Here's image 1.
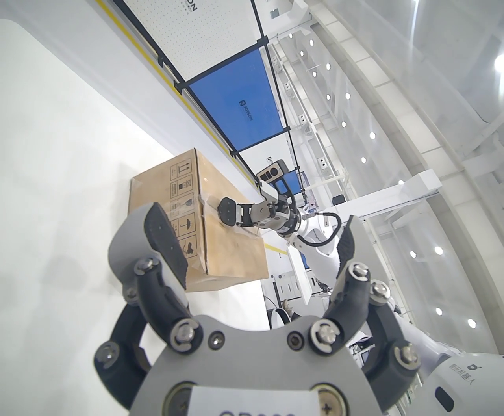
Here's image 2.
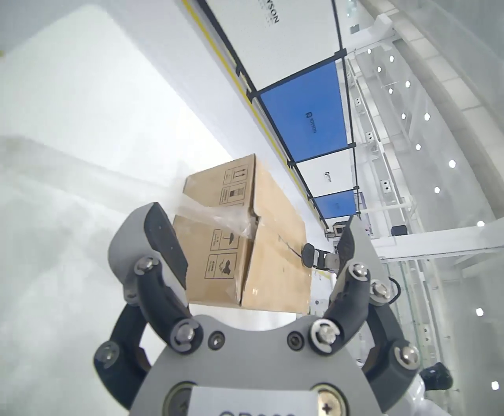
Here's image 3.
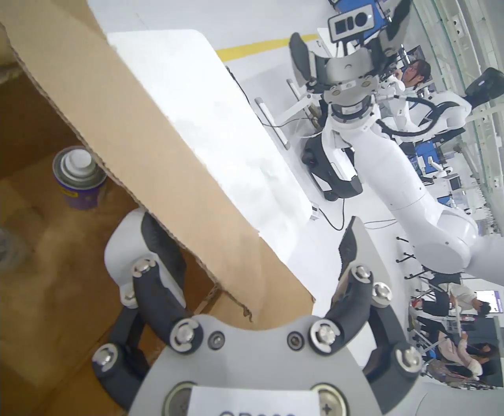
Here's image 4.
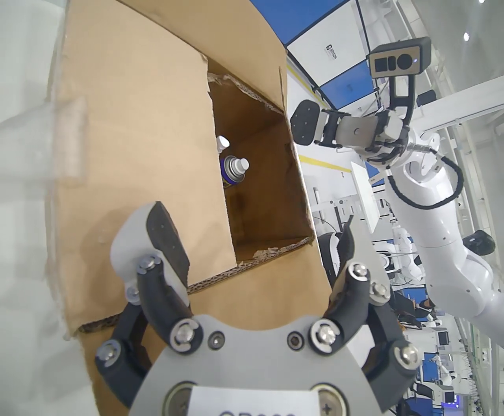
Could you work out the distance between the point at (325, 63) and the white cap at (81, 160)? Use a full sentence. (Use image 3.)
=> A string stretched from the point at (325, 63) to the white cap at (81, 160) would measure 0.31 m.
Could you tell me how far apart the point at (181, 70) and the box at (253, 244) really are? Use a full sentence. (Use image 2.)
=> The 3D distance between the point at (181, 70) and the box at (253, 244) comes to 1.54 m.
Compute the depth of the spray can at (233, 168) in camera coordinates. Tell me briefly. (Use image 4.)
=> The spray can at (233, 168) sits 0.28 m from the camera.
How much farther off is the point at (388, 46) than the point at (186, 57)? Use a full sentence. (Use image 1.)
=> Compared with the point at (186, 57), the point at (388, 46) is farther from the lens by 2.72 m.
